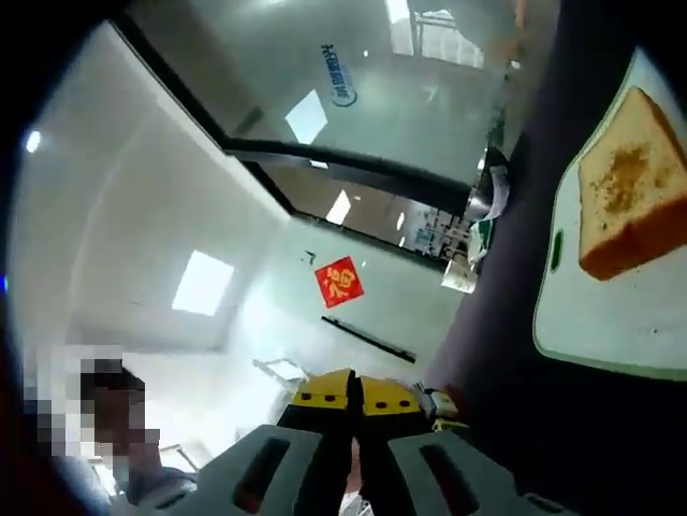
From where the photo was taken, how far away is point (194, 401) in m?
1.138

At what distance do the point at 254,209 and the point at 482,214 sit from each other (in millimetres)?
1398

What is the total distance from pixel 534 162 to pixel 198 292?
1597 millimetres

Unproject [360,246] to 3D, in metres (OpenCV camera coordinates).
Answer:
(0.043, -0.087, 1.281)

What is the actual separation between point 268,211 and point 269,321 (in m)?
0.766

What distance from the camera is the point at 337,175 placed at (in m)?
0.995

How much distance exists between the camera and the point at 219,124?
962 millimetres

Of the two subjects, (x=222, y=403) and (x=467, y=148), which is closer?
(x=467, y=148)

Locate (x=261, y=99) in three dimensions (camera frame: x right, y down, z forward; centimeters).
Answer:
(-37.6, -67.1, 70.4)

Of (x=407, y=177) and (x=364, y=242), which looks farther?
(x=364, y=242)

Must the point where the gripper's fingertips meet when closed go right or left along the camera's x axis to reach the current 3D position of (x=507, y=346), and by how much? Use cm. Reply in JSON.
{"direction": "right", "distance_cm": 16.4}

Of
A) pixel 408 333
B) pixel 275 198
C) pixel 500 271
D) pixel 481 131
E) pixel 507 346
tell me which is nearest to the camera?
pixel 507 346

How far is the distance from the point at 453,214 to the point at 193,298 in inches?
58.39

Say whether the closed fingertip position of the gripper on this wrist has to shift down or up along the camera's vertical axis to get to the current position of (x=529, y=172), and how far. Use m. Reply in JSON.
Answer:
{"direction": "up", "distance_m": 0.212}

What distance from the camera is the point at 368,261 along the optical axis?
1243mm

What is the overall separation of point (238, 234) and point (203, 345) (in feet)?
2.642

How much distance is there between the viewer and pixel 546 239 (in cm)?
18.6

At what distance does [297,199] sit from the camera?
4.609ft

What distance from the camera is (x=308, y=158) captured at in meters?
0.937

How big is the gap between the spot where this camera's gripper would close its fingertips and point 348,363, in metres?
1.105

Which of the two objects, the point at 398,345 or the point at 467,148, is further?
the point at 398,345

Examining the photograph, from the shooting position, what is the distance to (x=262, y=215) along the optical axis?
149.6 centimetres

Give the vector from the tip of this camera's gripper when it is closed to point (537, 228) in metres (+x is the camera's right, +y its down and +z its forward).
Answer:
(0.229, -0.099, 0.093)

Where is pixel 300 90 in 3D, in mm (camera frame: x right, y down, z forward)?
(-184, -600, 614)

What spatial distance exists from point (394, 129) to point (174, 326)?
4.988 ft

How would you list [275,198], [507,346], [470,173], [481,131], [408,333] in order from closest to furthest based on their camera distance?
[507,346]
[481,131]
[470,173]
[408,333]
[275,198]

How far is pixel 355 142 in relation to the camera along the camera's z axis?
796 mm
